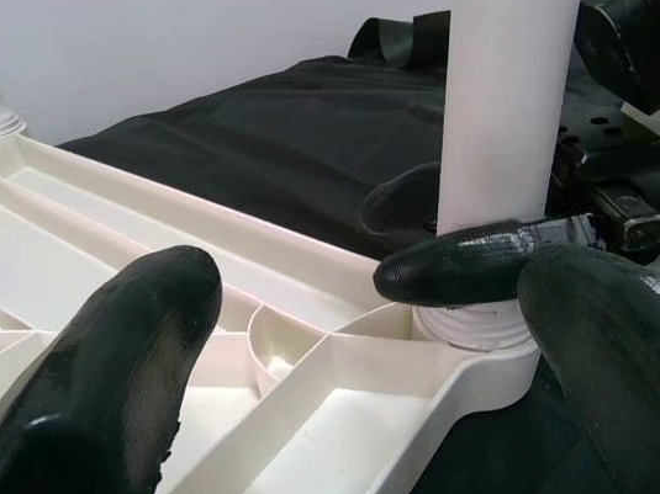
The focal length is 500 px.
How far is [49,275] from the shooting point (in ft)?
0.927

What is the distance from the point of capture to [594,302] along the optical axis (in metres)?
0.076

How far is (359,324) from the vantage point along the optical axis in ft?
0.687

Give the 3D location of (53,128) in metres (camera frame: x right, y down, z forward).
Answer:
(-0.281, -0.121, 0.508)

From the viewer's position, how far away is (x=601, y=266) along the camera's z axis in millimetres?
79

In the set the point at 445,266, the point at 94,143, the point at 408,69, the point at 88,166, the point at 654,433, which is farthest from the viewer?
the point at 408,69

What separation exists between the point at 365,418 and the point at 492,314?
0.063m

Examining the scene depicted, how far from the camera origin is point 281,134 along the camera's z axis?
451 mm

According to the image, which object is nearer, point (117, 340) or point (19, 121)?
point (117, 340)

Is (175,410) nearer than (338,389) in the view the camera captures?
Yes

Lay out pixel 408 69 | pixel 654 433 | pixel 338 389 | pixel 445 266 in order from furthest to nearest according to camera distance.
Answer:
pixel 408 69 → pixel 338 389 → pixel 445 266 → pixel 654 433

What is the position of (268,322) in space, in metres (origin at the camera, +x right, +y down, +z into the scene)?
(-0.027, 0.033, 0.218)

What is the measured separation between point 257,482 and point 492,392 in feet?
0.320

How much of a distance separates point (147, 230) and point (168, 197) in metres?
0.024

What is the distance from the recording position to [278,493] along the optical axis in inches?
6.73

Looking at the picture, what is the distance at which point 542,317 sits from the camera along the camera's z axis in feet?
0.305

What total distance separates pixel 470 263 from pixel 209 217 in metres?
0.172

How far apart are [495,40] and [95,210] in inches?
10.77

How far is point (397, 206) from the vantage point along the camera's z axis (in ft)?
0.720

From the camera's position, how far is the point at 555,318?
0.290 ft

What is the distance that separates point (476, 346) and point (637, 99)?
0.335 feet

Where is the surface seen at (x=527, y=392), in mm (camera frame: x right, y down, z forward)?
(82, 61, 209)

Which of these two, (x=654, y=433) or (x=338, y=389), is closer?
(x=654, y=433)
